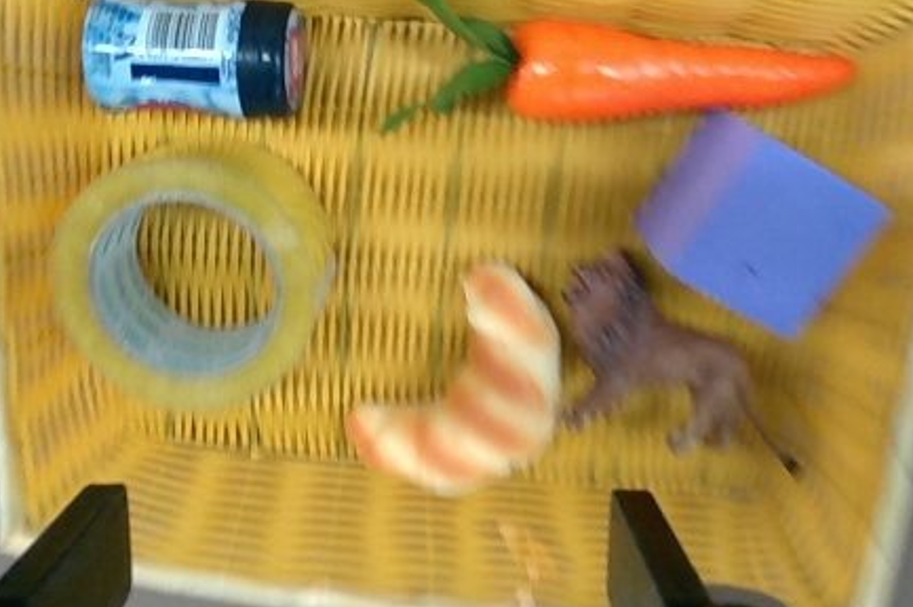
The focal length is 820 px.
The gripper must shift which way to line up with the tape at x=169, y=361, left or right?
left

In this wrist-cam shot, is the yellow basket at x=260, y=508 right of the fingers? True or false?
false

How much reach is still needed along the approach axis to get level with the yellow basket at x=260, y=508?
8.5 in

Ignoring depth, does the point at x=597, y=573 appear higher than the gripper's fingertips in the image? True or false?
false

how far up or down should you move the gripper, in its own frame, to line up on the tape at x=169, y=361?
1.1 in down

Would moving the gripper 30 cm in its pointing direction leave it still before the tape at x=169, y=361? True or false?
false

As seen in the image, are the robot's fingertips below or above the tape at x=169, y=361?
below

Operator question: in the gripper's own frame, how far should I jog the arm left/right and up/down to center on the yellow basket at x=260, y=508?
2.7 in left, 4.3 in down

